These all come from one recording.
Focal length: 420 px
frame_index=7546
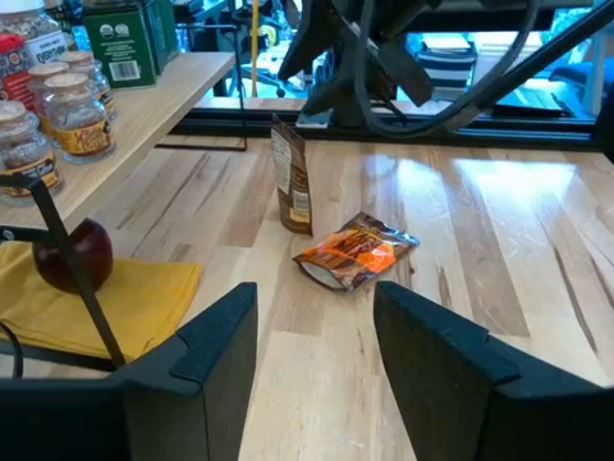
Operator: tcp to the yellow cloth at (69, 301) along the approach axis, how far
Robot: 10.1 inches
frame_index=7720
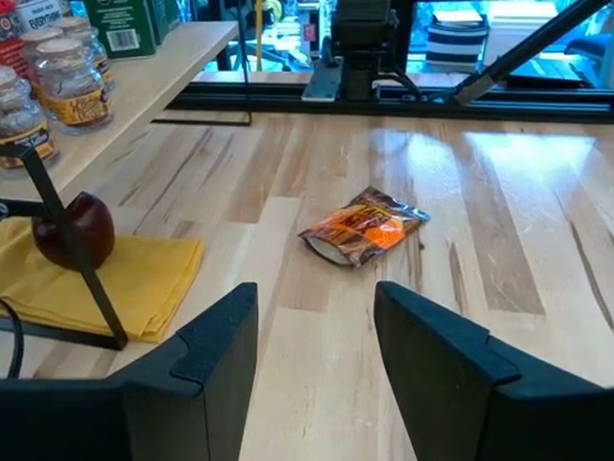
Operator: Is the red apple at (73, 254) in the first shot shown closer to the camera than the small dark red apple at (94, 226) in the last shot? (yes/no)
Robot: yes
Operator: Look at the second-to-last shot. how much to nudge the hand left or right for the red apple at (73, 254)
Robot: left 5.5 inches
